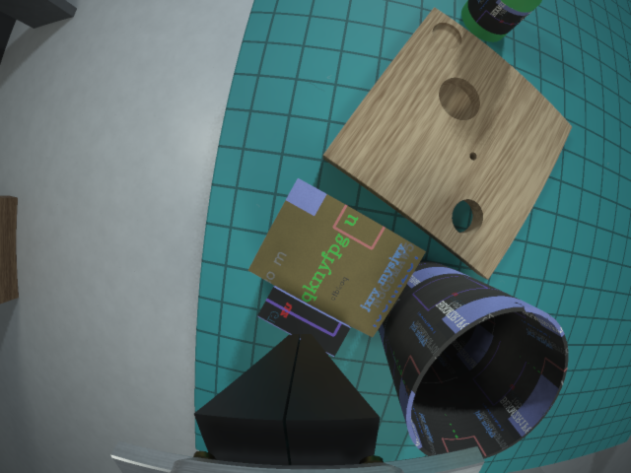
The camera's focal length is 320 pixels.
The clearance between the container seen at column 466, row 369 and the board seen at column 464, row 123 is 10 mm.
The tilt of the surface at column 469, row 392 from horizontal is 88°.
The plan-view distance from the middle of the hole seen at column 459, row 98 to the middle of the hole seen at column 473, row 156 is 43 mm.
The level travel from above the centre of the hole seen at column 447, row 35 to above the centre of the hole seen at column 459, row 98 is 53 mm.
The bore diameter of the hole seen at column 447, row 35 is 24 mm.
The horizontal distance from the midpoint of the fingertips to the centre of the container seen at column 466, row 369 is 87 mm.
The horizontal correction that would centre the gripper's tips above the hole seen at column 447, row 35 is 209 mm.
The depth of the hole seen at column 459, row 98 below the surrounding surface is 15 mm.
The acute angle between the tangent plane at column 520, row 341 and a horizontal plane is 88°.
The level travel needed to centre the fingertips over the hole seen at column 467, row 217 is 118 mm.
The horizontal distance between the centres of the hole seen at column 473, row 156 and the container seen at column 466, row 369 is 118 mm.
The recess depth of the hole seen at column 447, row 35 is 4 mm.
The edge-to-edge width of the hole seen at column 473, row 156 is 6 mm.
